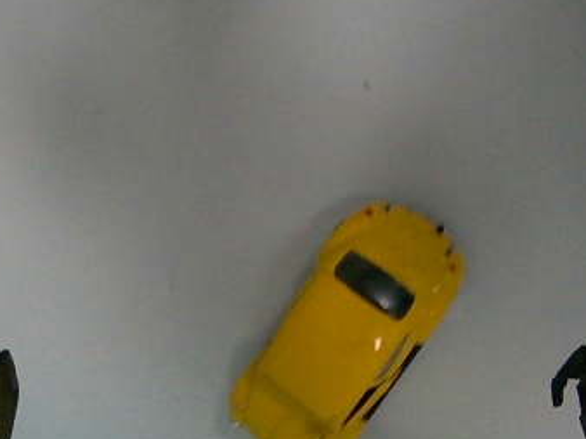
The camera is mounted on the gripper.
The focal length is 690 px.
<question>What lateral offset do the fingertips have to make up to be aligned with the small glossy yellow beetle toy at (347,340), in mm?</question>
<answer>Right by 31 mm.</answer>
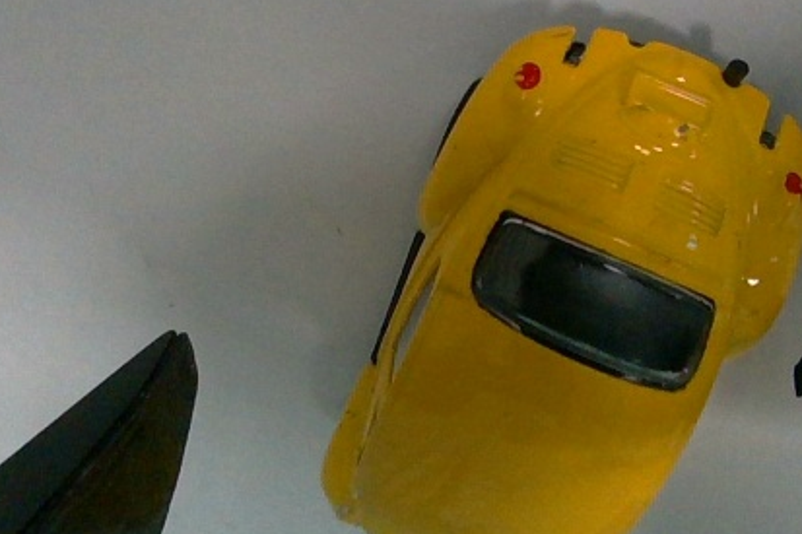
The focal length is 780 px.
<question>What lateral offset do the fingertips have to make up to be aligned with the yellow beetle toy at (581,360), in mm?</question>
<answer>Right by 8 mm.</answer>
